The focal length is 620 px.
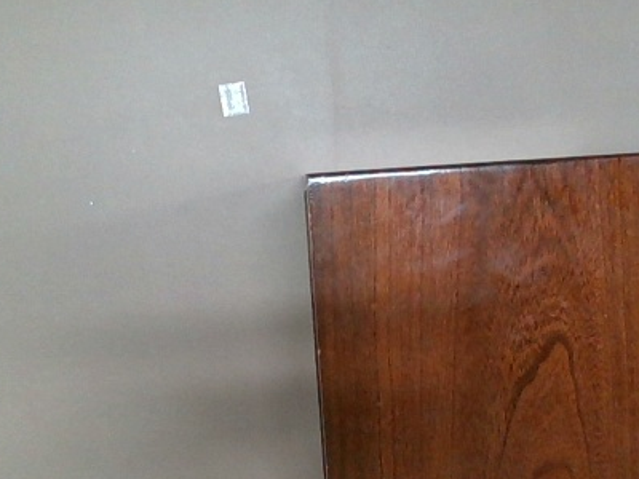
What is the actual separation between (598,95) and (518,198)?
0.273m

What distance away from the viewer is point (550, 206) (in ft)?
1.288

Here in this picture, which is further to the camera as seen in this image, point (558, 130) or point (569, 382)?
point (558, 130)

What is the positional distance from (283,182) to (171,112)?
0.401 feet

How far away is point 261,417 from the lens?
24.04 inches

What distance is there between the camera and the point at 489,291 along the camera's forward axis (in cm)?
39.6

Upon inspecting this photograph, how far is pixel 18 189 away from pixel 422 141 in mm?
383

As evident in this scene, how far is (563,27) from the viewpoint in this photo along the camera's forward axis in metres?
0.589

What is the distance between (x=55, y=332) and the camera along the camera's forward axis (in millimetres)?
593

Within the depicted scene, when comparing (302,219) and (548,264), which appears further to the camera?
(302,219)

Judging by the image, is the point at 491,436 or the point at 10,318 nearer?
the point at 491,436

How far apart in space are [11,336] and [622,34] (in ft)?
2.135

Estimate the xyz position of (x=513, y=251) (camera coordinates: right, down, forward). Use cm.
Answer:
(12.3, 0.8, 39.4)

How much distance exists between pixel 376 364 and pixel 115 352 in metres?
0.312

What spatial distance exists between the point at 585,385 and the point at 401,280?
0.143 m

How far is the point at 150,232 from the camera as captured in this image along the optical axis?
1.932 ft

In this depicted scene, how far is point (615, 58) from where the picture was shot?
0.594 metres

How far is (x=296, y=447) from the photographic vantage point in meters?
0.615

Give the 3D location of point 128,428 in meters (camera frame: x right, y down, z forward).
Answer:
(-0.191, 0.189, 0.606)

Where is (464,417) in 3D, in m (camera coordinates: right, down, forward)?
(0.095, 0.117, 0.403)

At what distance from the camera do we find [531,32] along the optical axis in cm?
58.8
